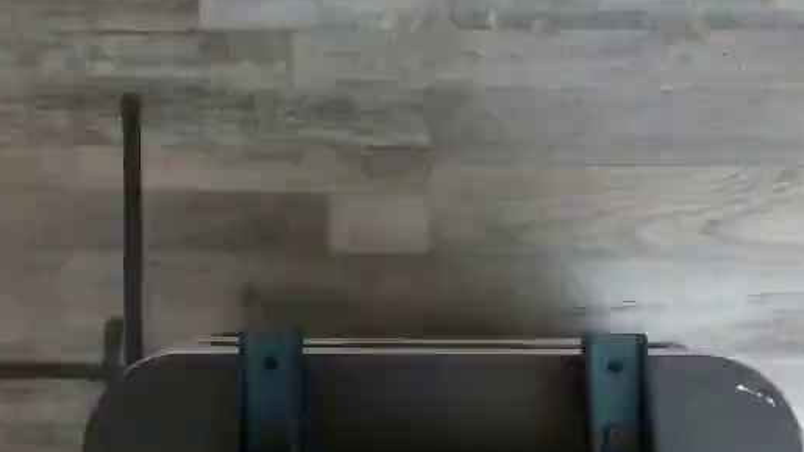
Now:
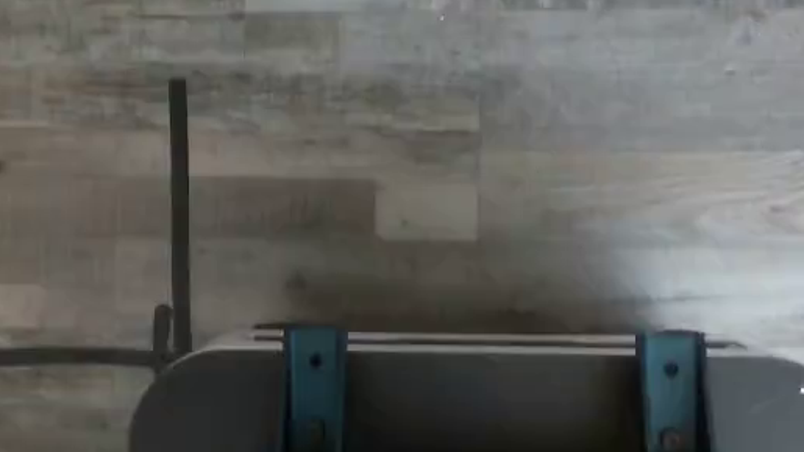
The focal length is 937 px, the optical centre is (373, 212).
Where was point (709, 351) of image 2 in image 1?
[651, 350]
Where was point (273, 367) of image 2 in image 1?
[229, 369]
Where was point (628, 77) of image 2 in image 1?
[572, 94]
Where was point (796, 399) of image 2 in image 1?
[734, 396]
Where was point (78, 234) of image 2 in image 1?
[29, 248]
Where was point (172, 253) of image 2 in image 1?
[125, 266]
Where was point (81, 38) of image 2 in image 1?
[34, 52]
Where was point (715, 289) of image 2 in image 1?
[657, 299]
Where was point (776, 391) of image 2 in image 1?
[715, 388]
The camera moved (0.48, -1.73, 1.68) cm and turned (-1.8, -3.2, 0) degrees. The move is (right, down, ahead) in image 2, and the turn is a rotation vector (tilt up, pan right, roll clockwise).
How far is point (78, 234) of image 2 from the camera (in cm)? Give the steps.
In image 1: (29, 248)
Lens distortion: small
Corrected for the turn = (29, 248) rotated by (1.8, 3.2, 0) degrees = (87, 218)
Shift in y = 218 − 234 = -16 px
Pixels from centre = 218 − 212 = 6 px
Depth = (focal length × move down − pixels from centre × move ahead) ÷ shift = (937 × (-1.73) − 6 × 1.68) ÷ (-16) = (-1621.01 − 10.08) ÷ (-16) = -1631.09 ÷ (-16) = 101.9 cm
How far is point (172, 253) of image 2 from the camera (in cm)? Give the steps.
In image 1: (125, 266)
Lens distortion: small
Corrected for the turn = (125, 266) rotated by (1.8, 3.2, 0) degrees = (181, 236)
Shift in y = 236 − 253 = -17 px
Pixels from centre = 236 − 212 = 24 px
Depth = (focal length × move down − pixels from centre × move ahead) ÷ shift = (937 × (-1.73) − 24 × 1.68) ÷ (-17) = (-1621.01 − 40.32) ÷ (-17) = -1661.33 ÷ (-17) = 97.7 cm
